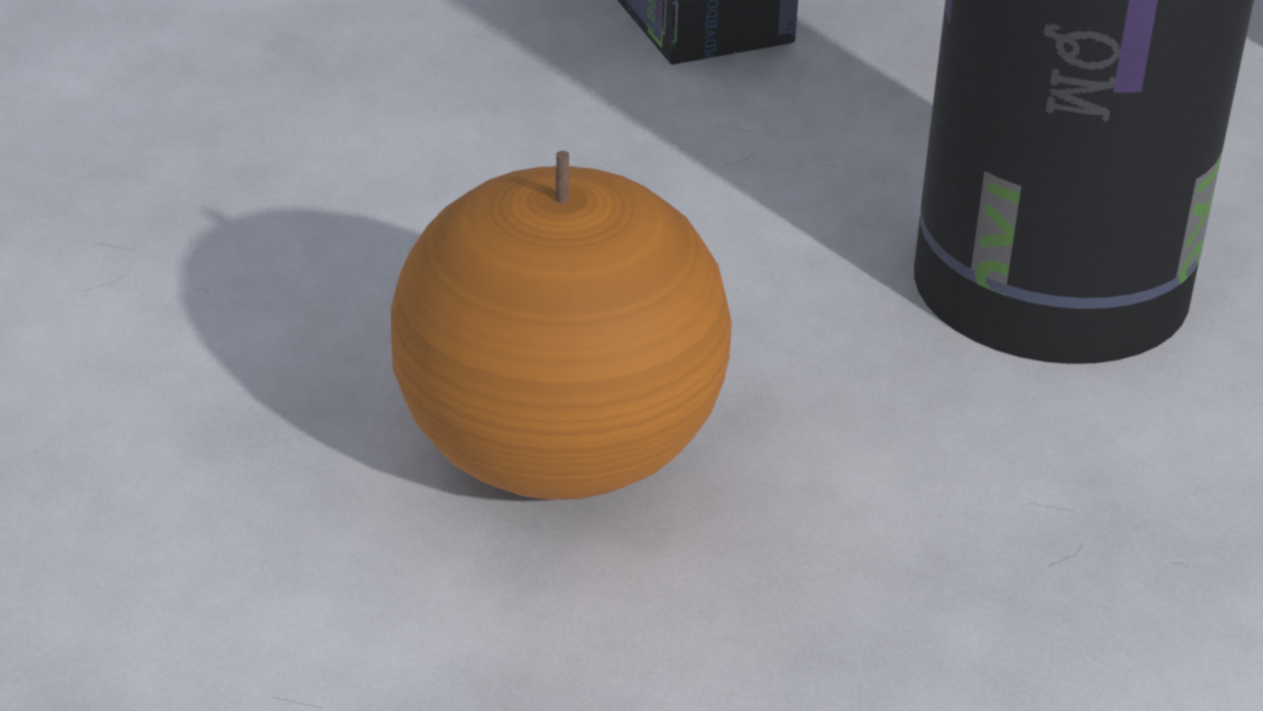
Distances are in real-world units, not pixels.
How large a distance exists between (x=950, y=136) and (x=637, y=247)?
0.095 meters

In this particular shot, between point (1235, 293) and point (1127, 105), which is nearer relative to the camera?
point (1127, 105)

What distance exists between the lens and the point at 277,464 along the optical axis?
475 mm

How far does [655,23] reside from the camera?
0.615 m

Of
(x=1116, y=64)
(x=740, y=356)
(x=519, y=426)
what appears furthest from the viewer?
(x=740, y=356)

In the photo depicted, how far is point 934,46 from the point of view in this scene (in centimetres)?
62.4

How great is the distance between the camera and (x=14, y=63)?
60.3cm

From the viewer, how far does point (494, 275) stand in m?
0.432

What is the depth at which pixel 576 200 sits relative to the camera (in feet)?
1.453

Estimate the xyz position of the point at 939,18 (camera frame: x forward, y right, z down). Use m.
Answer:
(0.637, 0.084, -0.092)

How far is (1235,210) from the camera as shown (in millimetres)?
562

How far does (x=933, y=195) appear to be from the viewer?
1.683 ft

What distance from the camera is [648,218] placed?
0.444 meters

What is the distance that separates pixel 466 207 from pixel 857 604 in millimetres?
107

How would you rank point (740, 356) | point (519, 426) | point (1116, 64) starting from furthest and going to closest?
point (740, 356), point (1116, 64), point (519, 426)

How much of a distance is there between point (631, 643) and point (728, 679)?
0.020 metres

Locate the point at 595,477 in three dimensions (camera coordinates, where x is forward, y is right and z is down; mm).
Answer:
(444, -7, 23)

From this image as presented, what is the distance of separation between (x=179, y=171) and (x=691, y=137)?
0.126 meters

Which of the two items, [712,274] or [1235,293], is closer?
[712,274]

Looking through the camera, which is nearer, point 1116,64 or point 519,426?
point 519,426

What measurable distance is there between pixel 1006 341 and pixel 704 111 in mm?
120

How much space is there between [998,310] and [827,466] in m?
0.058

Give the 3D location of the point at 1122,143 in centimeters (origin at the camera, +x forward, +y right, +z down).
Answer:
(47.7, 10.1, -4.3)
